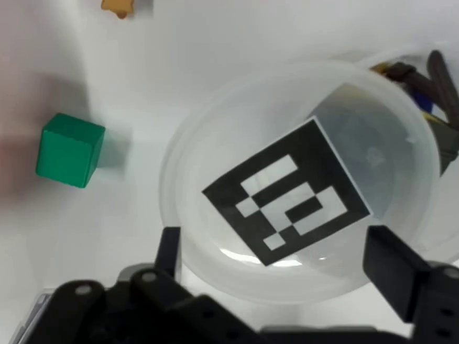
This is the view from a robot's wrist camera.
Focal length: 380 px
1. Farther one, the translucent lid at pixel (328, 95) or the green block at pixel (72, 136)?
The green block
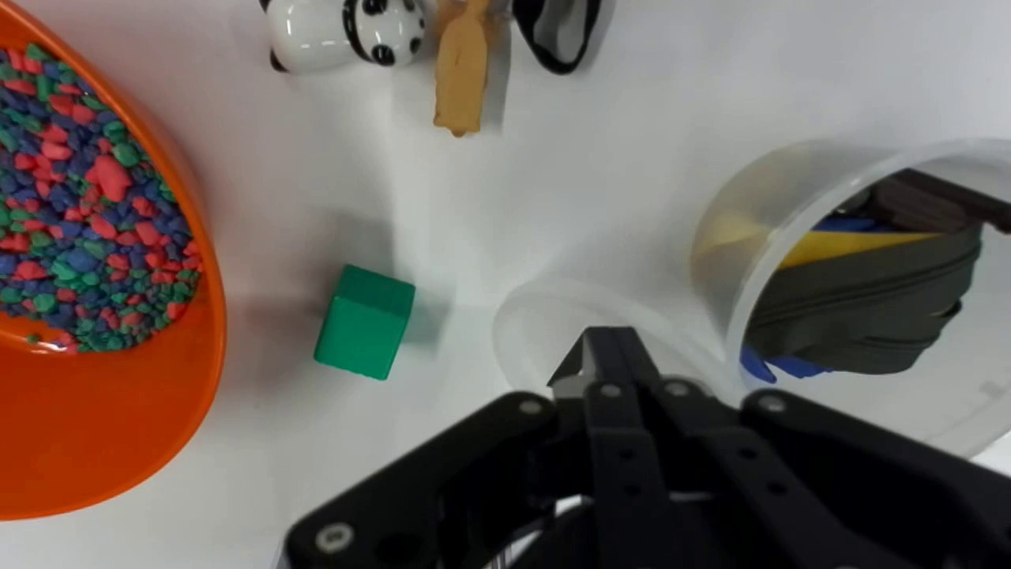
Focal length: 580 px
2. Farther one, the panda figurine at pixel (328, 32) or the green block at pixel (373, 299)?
The green block
